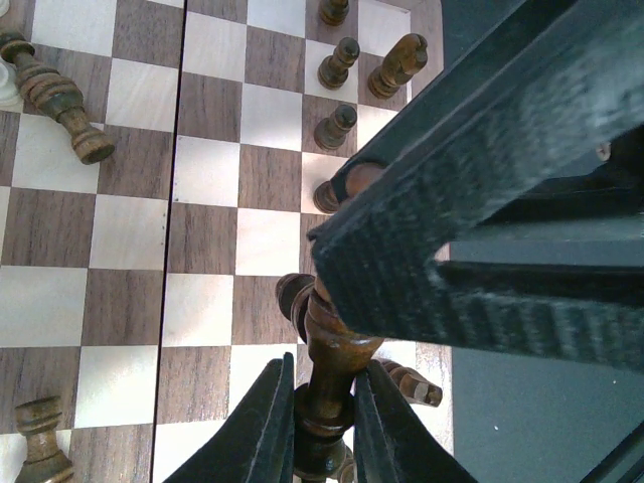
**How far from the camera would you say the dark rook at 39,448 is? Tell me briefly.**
The depth of the dark rook at 39,448 is 135 mm.

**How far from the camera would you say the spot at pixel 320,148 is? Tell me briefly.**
The depth of the spot at pixel 320,148 is 197 mm.

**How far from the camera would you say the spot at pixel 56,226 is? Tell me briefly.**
The depth of the spot at pixel 56,226 is 155 mm.

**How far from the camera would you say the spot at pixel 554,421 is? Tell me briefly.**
The depth of the spot at pixel 554,421 is 255 mm.

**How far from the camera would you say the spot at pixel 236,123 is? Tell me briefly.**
The depth of the spot at pixel 236,123 is 184 mm.

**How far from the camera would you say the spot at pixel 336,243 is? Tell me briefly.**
The depth of the spot at pixel 336,243 is 51 mm.

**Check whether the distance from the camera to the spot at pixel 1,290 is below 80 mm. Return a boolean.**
False

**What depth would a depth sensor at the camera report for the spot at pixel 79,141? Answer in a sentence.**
The spot at pixel 79,141 appears at a camera distance of 150 mm.

